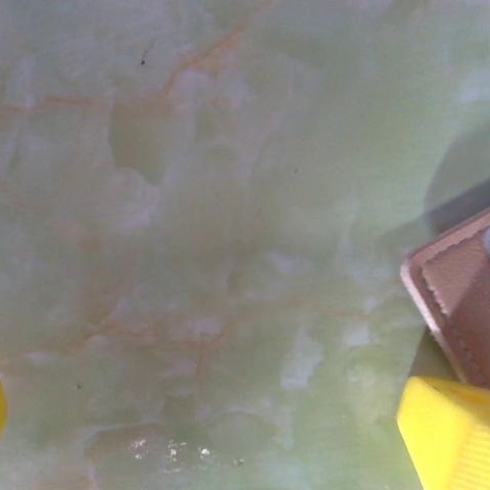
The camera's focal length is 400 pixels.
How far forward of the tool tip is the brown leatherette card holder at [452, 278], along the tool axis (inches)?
around 0.3 inches
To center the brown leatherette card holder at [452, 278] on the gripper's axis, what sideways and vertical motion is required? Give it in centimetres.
right: 5.7 centimetres, then up: 2.2 centimetres
